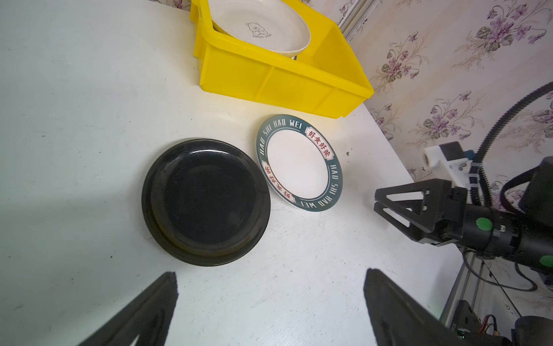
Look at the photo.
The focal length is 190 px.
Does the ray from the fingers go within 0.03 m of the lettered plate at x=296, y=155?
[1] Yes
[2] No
2
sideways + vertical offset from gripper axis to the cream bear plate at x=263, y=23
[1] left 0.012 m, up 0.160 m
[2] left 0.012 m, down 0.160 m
1
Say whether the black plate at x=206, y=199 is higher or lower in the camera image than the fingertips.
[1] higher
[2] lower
1
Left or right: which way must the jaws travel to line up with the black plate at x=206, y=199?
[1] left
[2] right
1
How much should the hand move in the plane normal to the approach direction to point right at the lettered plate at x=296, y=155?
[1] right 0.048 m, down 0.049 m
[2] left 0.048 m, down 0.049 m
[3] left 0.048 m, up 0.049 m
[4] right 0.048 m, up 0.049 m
1
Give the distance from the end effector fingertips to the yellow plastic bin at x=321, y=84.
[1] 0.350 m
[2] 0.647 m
1
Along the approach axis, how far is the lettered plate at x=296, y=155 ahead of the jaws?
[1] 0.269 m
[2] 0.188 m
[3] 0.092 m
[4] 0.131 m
1
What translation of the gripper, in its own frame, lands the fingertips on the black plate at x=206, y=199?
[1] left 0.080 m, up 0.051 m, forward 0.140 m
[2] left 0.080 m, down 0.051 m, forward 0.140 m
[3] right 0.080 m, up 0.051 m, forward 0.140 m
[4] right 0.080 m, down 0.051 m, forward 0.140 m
2
